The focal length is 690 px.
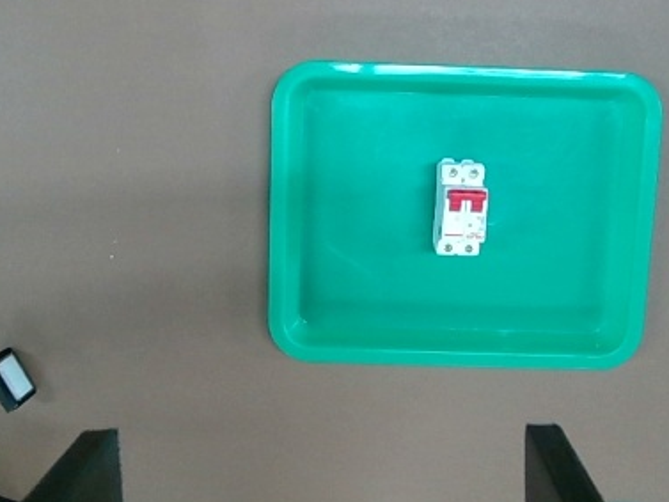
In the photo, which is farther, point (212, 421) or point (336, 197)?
point (212, 421)

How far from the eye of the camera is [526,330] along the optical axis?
63.7cm

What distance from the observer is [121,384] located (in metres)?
0.668

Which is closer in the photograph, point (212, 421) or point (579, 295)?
point (579, 295)

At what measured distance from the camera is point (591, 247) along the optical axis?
61.8 centimetres

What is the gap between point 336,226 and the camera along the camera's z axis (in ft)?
2.048

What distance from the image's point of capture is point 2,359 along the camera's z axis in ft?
2.125

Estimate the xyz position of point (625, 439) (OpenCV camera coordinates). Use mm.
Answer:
(278, 179, 658)

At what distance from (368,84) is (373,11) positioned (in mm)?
63

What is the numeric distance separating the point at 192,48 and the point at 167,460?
0.388 metres

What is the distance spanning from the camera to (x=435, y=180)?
61.1 cm

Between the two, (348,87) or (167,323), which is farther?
(167,323)

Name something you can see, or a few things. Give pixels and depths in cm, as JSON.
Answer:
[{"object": "breaker", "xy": [465, 210], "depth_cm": 55.0}]

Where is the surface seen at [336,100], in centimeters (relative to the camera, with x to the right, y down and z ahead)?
(0.2, -13.3, 59.8)

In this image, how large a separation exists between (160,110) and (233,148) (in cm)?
7.2

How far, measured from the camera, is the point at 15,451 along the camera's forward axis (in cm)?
68.9

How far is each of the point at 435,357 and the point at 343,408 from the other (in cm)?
10.6

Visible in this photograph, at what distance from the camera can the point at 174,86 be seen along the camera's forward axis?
0.602m
